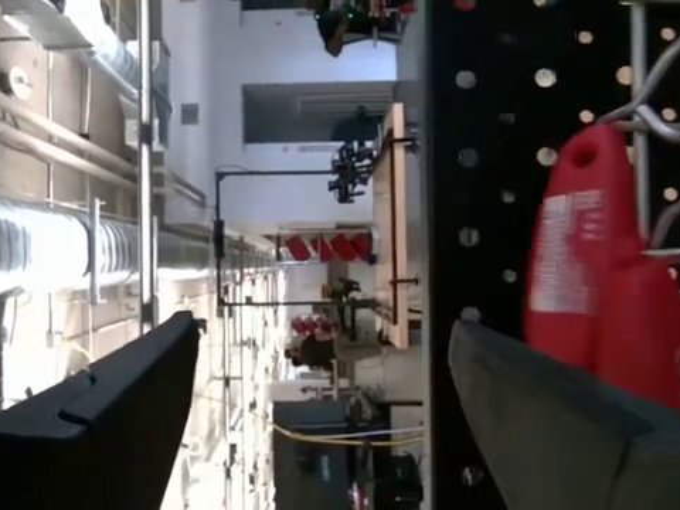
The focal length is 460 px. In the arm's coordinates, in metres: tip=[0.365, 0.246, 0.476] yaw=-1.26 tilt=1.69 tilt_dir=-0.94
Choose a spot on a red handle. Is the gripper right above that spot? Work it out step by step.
Red handle: at (622, 340)
Where the gripper would land: (623, 364)
Gap right in the picture ≈ 0.004 m
Gap up in the picture ≈ -0.003 m
Picture right, in the arm's axes = (cos(yaw), sin(yaw)) = (cos(-1.26), sin(-1.26)) = (0.306, -0.952)
Picture up, in the arm's axes = (-sin(yaw), cos(yaw)) = (0.952, 0.306)
Move = gap right · picture right + gap up · picture up = 0.004 · (0.306, -0.952) + (-0.003) · (0.952, 0.306) = (-0.002, -0.005) m
Goal = tip + move = (0.365, 0.246) + (-0.002, -0.005) = (0.363, 0.241) m
Distance to move = √((-0.002)² + (-0.005)²) = 0.005 m
Lined up (within 0.02 m)? 0.005 < 0.02, so yes
